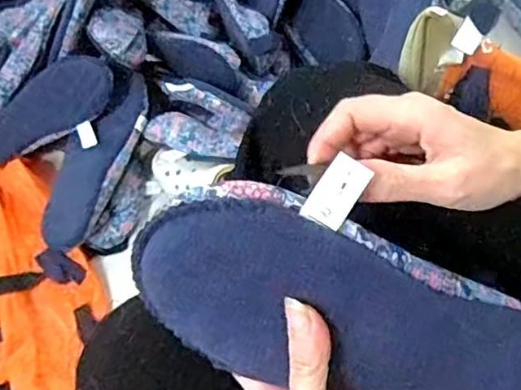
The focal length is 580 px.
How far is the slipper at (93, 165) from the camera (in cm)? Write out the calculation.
Edges: (138, 73), (48, 247)
Physical size parallel to the image plane ≈ 27.5 cm
Size in the image = √((138 − 48)² + (247 − 73)²) = 196 px
Distance = focal length × physical size / size in the image = 580 × 27.5 / 196 = 81.4 cm
